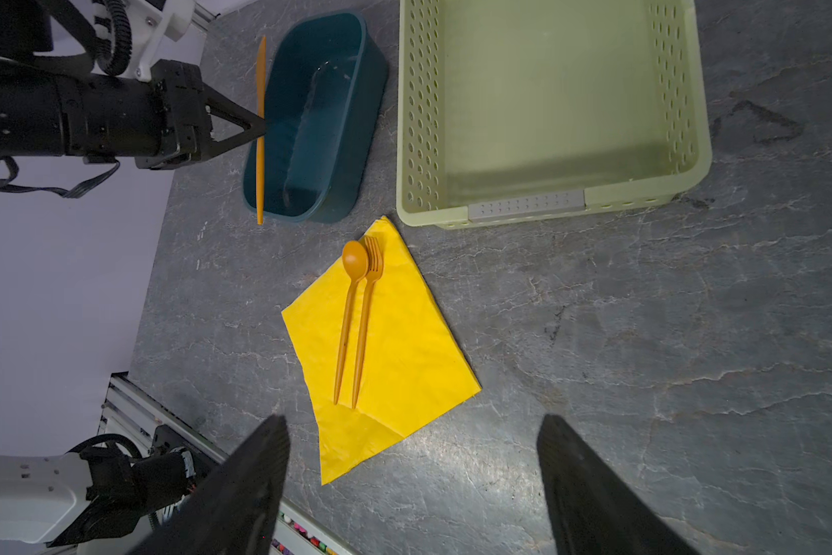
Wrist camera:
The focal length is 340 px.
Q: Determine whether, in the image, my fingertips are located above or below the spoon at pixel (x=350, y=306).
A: The fingertips appear below the spoon at pixel (x=350, y=306) in the image.
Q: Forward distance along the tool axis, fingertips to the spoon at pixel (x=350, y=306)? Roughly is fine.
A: Roughly 10 inches.
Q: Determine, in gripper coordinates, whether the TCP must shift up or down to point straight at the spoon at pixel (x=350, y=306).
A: It's down in the gripper's frame.
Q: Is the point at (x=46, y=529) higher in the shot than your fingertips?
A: No.
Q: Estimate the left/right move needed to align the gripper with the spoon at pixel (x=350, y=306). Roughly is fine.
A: Around 3 inches left.
